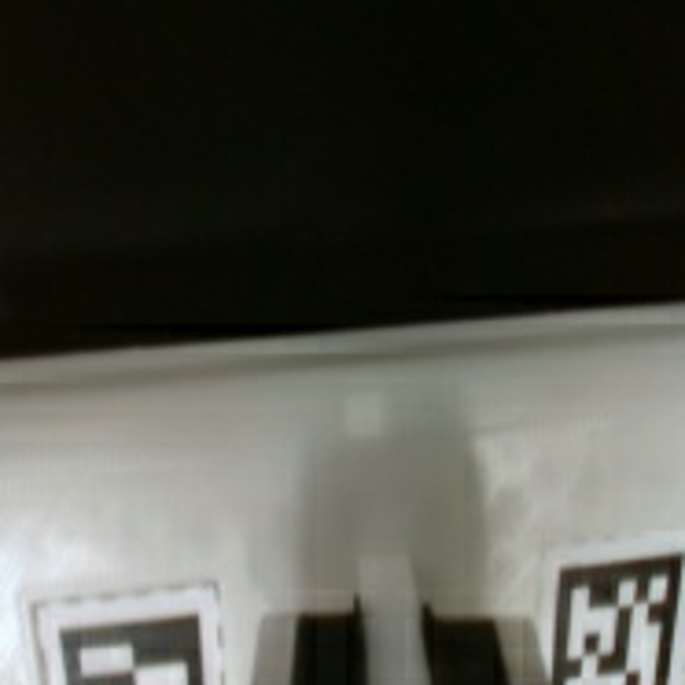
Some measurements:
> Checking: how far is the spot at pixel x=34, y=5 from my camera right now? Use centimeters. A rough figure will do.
Close to 8 cm.
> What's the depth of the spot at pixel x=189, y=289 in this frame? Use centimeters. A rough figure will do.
About 9 cm from the camera.
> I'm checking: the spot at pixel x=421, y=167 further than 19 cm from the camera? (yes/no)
No.
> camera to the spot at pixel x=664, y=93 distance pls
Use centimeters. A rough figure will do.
Roughly 9 cm from the viewpoint.
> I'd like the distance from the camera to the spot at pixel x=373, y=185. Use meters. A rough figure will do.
Its depth is about 0.09 m.
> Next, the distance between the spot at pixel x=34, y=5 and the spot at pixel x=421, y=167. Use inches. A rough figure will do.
2 in or so.
